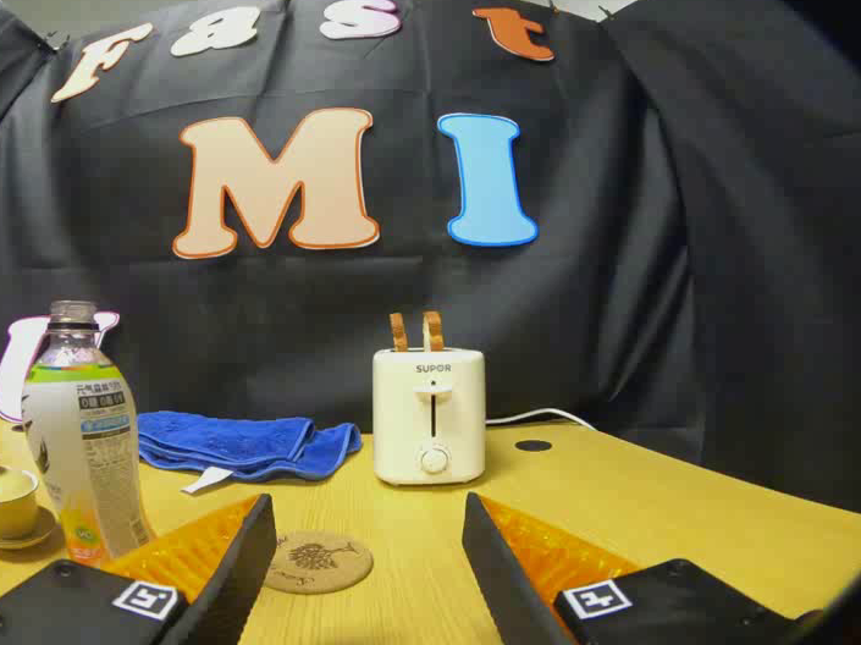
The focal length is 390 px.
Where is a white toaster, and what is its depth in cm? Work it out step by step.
Location: (430, 382)
Edges: (373, 416), (485, 416)
Size in pixels = 485 − 373 = 112 px
True size ≈ 12.7 cm
Depth = focal length × true size ÷ size in pixels = 390 × 12.7 ÷ 112 = 44.2 cm
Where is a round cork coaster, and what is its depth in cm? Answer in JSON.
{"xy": [321, 563], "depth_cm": 26.6}
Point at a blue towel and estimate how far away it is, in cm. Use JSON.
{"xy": [261, 450], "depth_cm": 54.0}
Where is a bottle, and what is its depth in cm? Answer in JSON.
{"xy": [77, 401], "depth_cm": 14.2}
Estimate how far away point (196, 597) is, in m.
0.069
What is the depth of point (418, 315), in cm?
76.0
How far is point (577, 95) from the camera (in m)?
0.722
